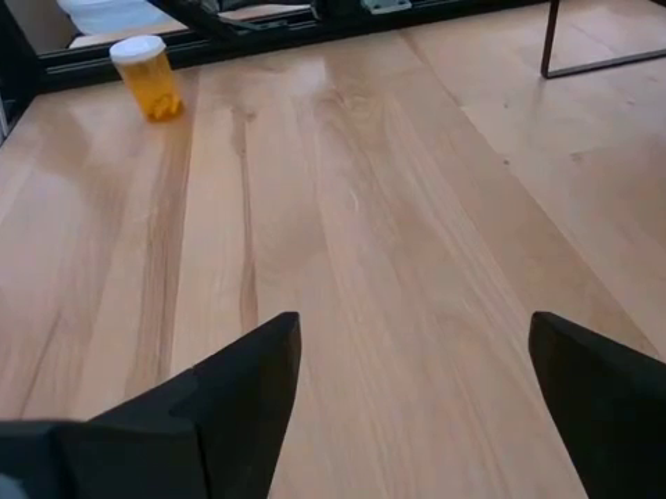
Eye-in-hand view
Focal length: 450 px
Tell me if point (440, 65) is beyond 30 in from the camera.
No

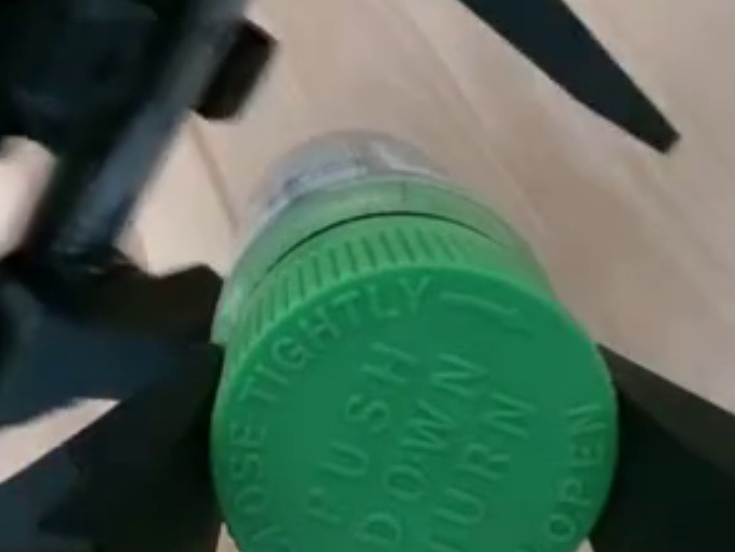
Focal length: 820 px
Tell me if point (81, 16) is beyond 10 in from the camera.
No

